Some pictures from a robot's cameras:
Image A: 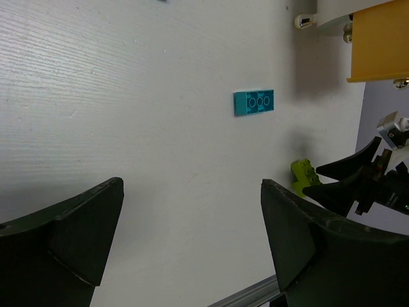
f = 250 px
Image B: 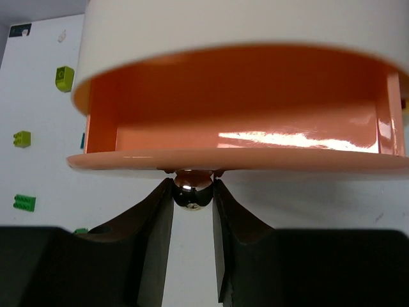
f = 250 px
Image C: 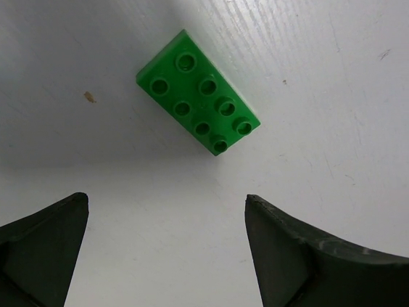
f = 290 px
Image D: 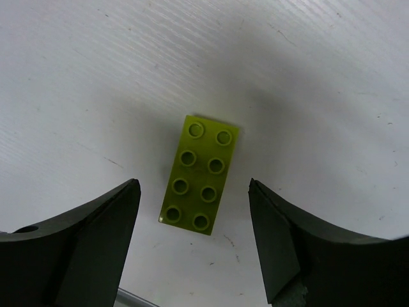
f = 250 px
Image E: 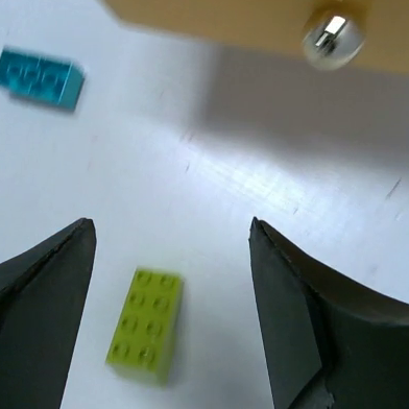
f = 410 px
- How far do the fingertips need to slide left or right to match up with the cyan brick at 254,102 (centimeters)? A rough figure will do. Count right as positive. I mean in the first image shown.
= 8
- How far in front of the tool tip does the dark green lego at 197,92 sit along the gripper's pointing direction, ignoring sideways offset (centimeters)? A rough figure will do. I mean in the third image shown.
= 4
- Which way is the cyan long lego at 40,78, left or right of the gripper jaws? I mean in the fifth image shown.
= left
